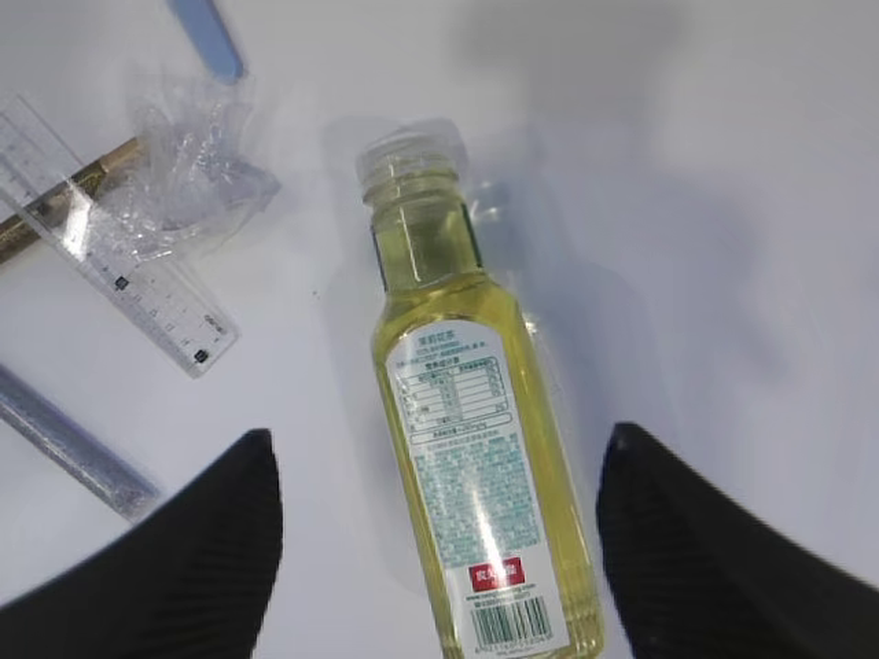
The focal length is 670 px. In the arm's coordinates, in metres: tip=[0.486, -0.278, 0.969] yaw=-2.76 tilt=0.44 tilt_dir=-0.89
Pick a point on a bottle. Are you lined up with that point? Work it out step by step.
Bottle: pixel (486, 481)
Spot straight below the gripper: (474, 373)
Gap right in the image ≈ 0.003 m
Gap up in the image ≈ -0.037 m
Image right, in the arm's axes = (cos(yaw), sin(yaw)) = (cos(-2.76), sin(-2.76)) = (-0.928, -0.372)
Image up, in the arm's axes = (-sin(yaw), cos(yaw)) = (0.372, -0.928)
Move = gap right × image right + gap up × image up = 0.003 × (-0.928, -0.372) + (-0.037) × (0.372, -0.928) = (-0.017, 0.033) m
Target = tip + move = (0.486, -0.278) + (-0.017, 0.033) = (0.469, -0.245) m
Length of the move = √((-0.017)² + 0.033²) = 0.037 m
Lined up (within 0.02 m)? 0.037 ≥ 0.02, so no
